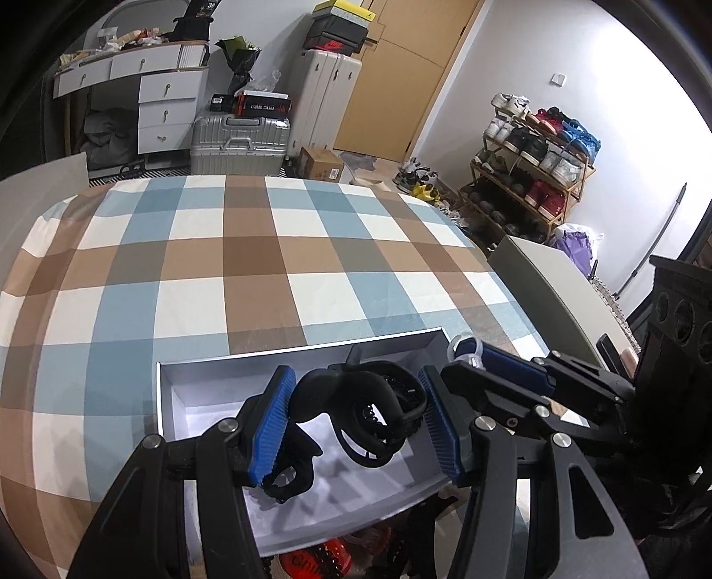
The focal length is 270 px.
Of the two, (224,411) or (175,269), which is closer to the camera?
(224,411)

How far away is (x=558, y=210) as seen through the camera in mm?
1049

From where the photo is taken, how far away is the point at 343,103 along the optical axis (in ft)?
3.99

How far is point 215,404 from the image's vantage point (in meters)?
0.16

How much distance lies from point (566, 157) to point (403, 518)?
1563 mm

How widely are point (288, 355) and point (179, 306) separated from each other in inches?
5.13

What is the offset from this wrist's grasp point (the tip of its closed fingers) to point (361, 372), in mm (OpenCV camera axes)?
(2, -9, -26)

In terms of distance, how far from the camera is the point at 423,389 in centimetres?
10.2

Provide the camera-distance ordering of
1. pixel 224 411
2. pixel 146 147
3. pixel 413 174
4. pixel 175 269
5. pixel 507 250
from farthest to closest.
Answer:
pixel 413 174, pixel 146 147, pixel 507 250, pixel 175 269, pixel 224 411

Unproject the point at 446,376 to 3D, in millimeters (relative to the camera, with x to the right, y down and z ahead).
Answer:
(39, 32, 113)

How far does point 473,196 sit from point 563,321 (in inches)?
54.17

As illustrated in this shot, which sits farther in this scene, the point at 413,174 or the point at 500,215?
the point at 413,174

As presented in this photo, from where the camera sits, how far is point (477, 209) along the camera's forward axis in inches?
56.81

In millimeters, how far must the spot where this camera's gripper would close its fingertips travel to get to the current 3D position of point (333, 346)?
27

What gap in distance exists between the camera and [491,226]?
141.0 centimetres

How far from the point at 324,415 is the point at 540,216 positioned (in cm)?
142.9

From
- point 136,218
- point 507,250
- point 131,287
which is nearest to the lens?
point 131,287

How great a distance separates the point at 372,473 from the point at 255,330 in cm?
14.1

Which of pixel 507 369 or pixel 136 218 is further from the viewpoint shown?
pixel 136 218

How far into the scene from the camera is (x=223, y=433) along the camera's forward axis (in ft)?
0.23

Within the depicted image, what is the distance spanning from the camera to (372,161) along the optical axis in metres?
1.99

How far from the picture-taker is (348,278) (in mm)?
290

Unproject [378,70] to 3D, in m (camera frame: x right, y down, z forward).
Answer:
(0.162, -1.725, 1.472)

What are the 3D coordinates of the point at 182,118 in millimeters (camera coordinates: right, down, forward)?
(-899, -960, 951)

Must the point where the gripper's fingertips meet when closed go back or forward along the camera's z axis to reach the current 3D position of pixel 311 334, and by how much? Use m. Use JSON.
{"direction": "forward", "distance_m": 0.098}

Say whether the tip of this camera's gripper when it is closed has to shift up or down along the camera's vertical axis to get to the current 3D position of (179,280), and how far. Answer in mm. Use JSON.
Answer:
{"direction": "up", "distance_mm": 57}

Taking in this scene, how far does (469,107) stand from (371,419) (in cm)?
234.5
